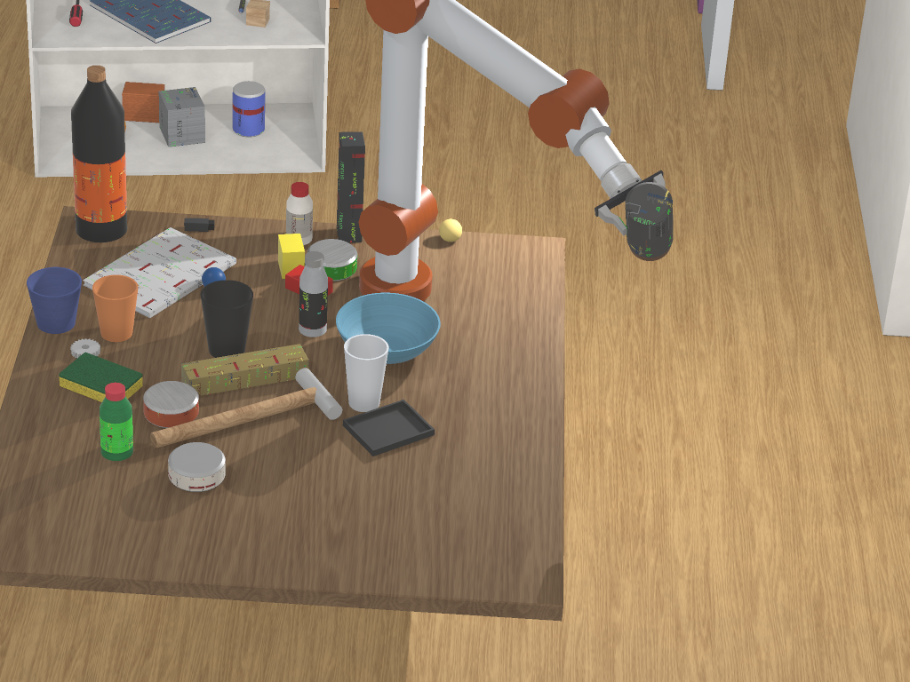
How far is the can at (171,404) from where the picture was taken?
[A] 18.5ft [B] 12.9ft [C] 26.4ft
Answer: B
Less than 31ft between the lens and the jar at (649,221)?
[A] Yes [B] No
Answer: A
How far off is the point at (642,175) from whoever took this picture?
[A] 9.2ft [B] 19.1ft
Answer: B
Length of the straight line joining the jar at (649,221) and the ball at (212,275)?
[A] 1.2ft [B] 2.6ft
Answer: B
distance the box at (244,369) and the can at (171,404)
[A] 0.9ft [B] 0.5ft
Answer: B
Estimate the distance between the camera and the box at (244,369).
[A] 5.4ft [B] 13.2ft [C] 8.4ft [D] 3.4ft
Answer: B
